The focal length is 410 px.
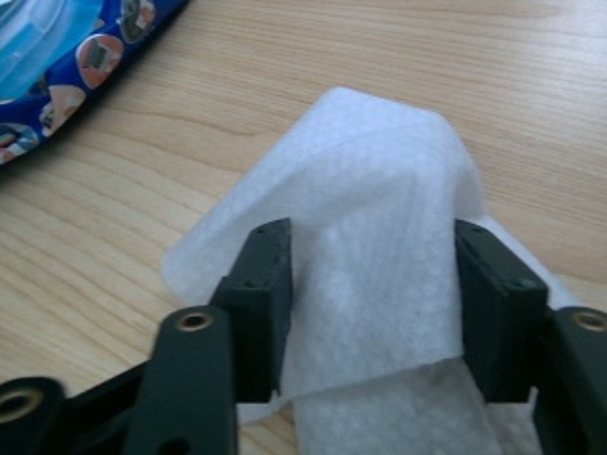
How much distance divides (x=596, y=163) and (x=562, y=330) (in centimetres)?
8.5

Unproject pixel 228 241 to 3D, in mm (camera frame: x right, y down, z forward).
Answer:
(-19, 4, 105)

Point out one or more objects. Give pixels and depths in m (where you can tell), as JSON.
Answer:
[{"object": "wipe", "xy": [372, 249], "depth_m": 0.090}, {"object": "packet", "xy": [29, 78]}]

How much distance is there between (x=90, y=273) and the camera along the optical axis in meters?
0.132

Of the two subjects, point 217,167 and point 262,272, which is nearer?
point 262,272

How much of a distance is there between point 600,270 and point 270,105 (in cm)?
11.9

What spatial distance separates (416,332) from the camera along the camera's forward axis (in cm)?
8.1

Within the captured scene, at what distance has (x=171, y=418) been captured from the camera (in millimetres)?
49

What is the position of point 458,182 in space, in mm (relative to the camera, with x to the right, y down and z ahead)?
(37, -11, 97)

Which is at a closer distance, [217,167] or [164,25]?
[217,167]

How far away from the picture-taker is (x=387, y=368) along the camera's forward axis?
0.266 feet

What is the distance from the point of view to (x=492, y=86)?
14.1 centimetres

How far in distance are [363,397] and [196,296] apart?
0.158ft

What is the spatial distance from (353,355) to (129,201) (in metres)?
0.098

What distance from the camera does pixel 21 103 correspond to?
0.146 metres

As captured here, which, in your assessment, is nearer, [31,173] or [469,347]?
[469,347]

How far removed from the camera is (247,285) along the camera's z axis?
0.070 meters

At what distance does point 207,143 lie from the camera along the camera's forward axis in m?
0.151
